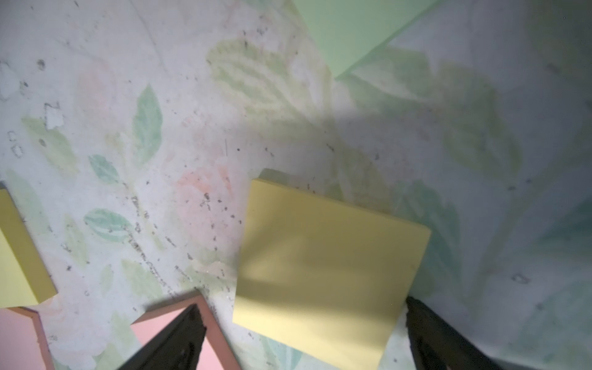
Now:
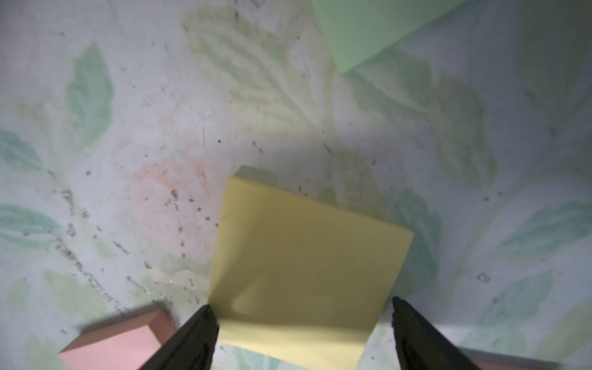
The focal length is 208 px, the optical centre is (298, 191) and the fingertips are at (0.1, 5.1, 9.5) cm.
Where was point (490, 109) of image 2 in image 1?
[503, 90]
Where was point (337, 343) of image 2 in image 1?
[355, 339]
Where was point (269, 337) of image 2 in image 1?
[291, 327]
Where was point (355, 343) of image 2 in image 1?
[374, 342]
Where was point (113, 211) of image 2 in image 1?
[164, 212]
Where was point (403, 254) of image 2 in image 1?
[421, 252]
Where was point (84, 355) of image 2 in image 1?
[146, 328]
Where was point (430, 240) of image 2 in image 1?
[448, 235]
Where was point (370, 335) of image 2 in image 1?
[390, 336]
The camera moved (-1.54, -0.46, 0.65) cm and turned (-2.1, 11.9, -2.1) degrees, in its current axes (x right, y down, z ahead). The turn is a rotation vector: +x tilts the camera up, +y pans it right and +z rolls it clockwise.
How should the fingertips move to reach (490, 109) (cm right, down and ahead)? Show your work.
In image 1: (503, 90)
Lens distortion: small
Without the rotation = (503, 90) rotated by (2.1, -11.9, 2.1) degrees = (437, 103)
Shift in x = 437 - 490 = -53 px
Pixels from centre = 437 - 298 = 139 px
Depth = (focal length * move right - pixels from centre * move ahead) / shift = (208 * (-1.54) - 139 * 0.65) / (-53) = (-320.32 - 90.35) / (-53) = -410.67 / (-53) = 7.7 cm
Right of the camera: about 7.1 cm
Down from the camera: about -2.9 cm
Offset = (right, down, depth) - fingertips = (7.1, -2.9, 7.7) - (0.1, 5.1, 9.5) = (7.0, -8.0, -1.8) cm
Between the fingers? no
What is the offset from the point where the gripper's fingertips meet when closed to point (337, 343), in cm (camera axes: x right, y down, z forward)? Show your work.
In image 1: (355, 339)
Lens distortion: small
Without the rotation = (355, 339) rotated by (2.1, -11.9, 2.1) degrees = (305, 325)
Shift in x = 305 - 337 = -32 px
Pixels from centre = 305 - 298 = 7 px
Depth = (focal length * move right - pixels from centre * move ahead) / shift = (208 * (-1.54) - 7 * 0.65) / (-32) = (-320.32 - 4.55) / (-32) = -324.87 / (-32) = 10.2 cm
Right of the camera: about 1.9 cm
Down from the camera: about 6.9 cm
Offset = (right, down, depth) - fingertips = (1.9, 6.9, 10.2) - (0.1, 5.1, 9.5) = (1.8, 1.8, 0.7) cm
Between the fingers? no
